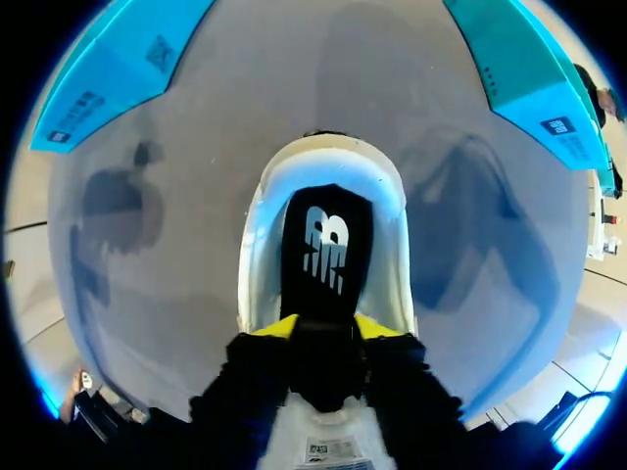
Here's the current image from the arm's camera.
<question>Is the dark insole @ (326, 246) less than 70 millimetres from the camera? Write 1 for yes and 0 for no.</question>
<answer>0</answer>
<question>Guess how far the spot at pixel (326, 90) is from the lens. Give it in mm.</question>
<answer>156 millimetres</answer>
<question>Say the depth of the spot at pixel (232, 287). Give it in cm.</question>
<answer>17.8 centimetres</answer>
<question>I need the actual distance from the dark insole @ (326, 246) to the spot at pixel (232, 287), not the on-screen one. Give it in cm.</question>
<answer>10.8 centimetres</answer>
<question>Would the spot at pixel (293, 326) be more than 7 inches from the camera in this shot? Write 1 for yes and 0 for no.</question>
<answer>0</answer>
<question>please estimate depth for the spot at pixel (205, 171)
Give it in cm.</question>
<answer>16.0 centimetres</answer>
